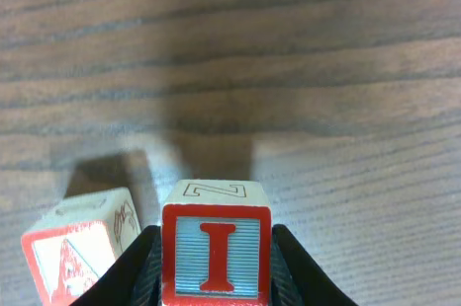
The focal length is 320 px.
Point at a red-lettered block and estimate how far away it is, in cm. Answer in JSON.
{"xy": [217, 212], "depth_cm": 8.3}
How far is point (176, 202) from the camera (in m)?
0.09
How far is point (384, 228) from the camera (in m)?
0.14
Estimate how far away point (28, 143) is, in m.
0.13
